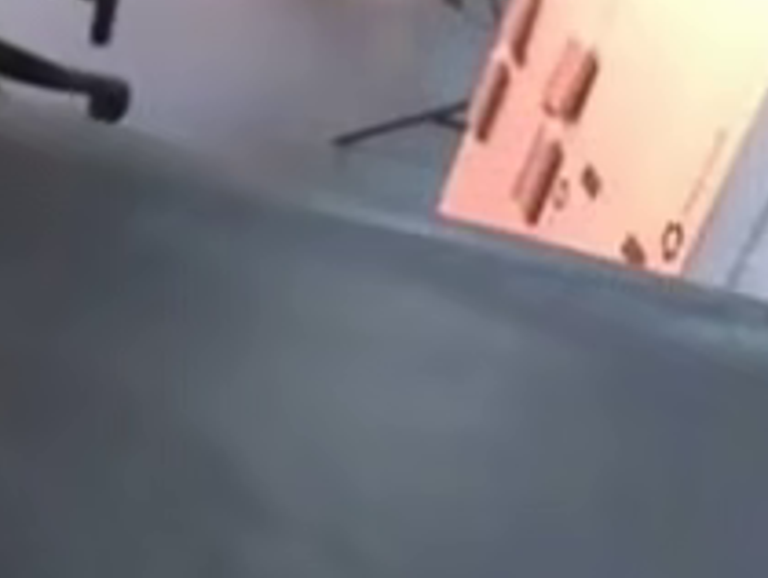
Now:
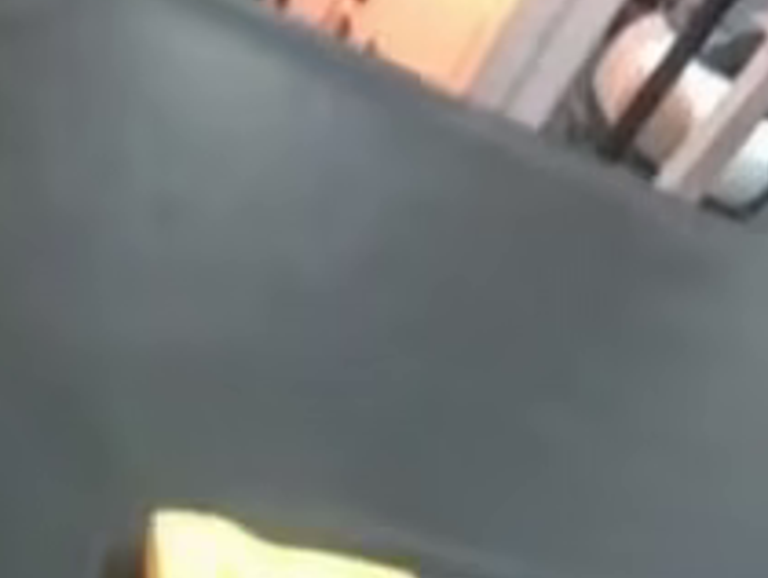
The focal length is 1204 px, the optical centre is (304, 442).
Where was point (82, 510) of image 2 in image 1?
out of view
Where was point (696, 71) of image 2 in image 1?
out of view
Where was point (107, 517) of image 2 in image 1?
out of view
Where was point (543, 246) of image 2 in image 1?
out of view
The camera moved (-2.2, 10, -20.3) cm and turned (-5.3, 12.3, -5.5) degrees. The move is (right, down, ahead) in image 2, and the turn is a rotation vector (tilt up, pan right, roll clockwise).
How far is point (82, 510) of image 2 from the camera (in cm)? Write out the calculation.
Match in image 1: out of view, so can't triangulate
Depth by eye: about 31.6 cm
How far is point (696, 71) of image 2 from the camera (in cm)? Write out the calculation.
Match in image 1: out of view, so can't triangulate
Depth by eye: about 287.7 cm
